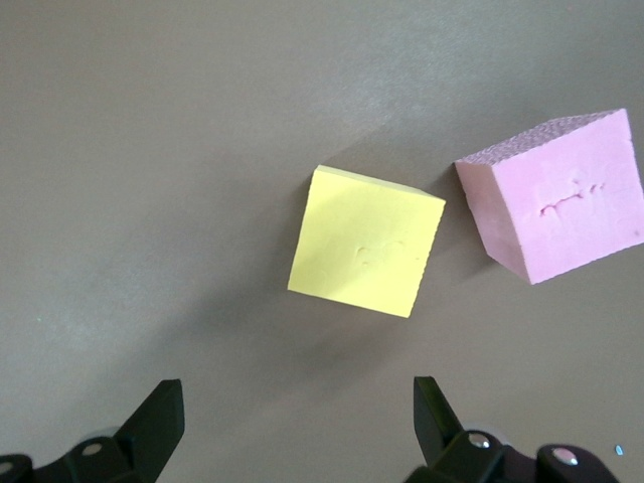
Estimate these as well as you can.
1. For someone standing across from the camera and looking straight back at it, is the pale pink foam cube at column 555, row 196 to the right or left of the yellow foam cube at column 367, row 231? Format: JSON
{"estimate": "left"}
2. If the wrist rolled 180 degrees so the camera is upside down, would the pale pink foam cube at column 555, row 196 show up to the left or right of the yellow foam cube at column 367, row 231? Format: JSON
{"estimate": "left"}
